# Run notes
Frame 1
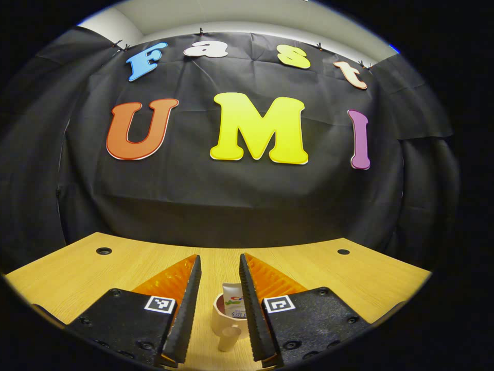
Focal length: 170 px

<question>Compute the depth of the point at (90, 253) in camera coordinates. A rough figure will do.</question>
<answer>272 millimetres</answer>
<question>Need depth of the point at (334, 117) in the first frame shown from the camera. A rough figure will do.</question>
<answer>568 millimetres</answer>
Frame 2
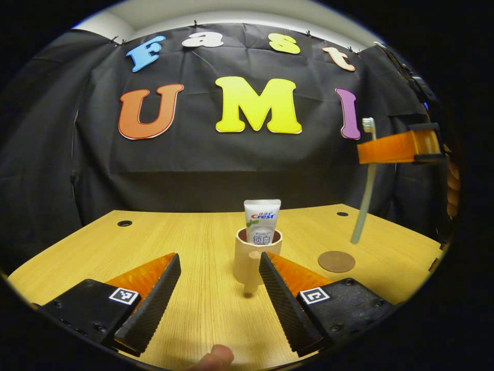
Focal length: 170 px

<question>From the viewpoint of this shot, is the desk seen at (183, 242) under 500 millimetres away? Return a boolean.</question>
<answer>True</answer>
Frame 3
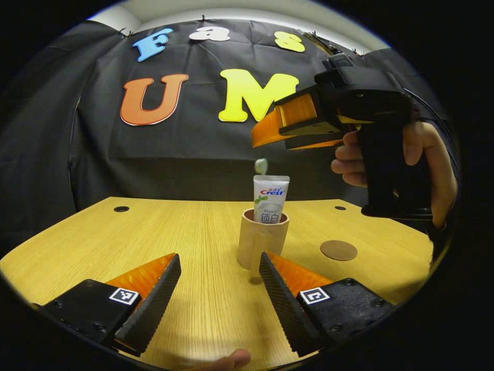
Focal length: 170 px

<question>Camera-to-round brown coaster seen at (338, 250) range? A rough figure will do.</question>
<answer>286 millimetres</answer>
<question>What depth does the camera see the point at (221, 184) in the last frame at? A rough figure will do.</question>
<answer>611 millimetres</answer>
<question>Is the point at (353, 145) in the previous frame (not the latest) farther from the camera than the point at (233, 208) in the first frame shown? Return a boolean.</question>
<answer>True</answer>
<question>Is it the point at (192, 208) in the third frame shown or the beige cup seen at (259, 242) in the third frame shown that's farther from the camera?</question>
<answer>The point at (192, 208) in the third frame shown</answer>
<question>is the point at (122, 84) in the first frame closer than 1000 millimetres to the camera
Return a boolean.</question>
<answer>True</answer>
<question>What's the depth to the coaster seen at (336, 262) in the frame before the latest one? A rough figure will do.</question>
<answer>278 millimetres</answer>
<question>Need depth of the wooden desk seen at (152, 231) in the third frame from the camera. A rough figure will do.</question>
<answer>313 millimetres</answer>
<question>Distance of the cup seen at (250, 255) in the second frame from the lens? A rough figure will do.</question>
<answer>196 millimetres</answer>
